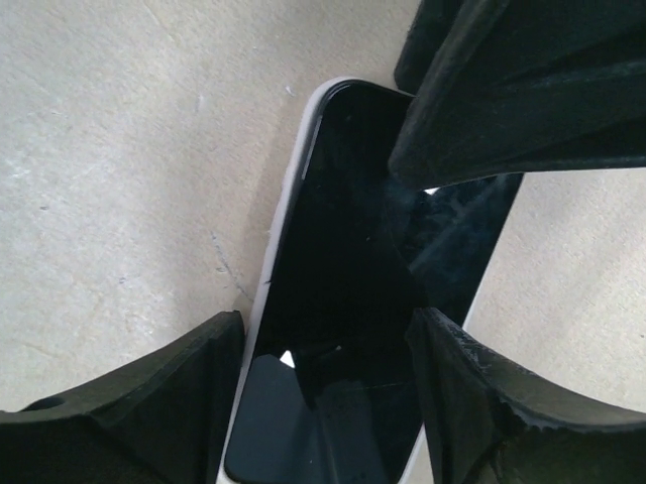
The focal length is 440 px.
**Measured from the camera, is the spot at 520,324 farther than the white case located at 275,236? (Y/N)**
Y

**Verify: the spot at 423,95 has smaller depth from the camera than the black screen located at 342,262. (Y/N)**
Y

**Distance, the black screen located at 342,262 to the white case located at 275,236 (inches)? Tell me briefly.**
The black screen located at 342,262 and the white case located at 275,236 are 1.0 in apart.

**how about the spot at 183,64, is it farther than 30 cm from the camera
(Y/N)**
N

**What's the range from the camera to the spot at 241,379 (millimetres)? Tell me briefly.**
The spot at 241,379 sits 150 mm from the camera.

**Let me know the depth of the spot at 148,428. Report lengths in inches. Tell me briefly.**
The estimated depth of the spot at 148,428 from the camera is 3.2 in.

